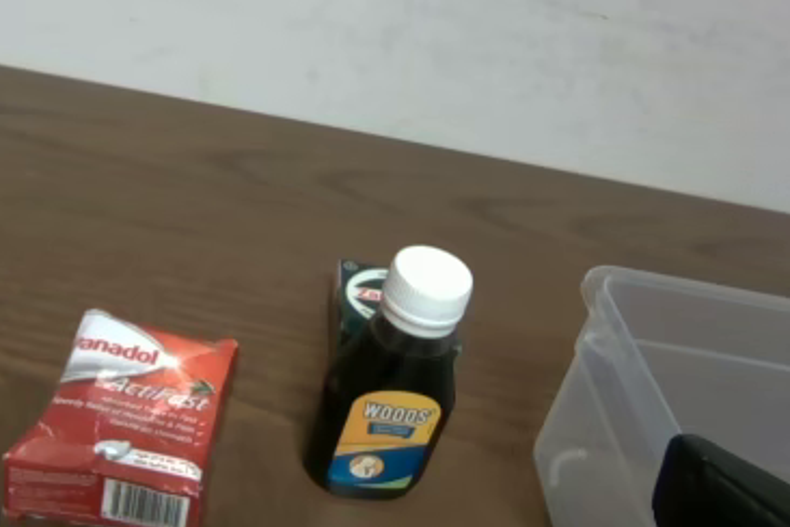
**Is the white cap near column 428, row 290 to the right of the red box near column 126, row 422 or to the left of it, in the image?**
Right.

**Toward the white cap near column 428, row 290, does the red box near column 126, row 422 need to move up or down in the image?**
Up.

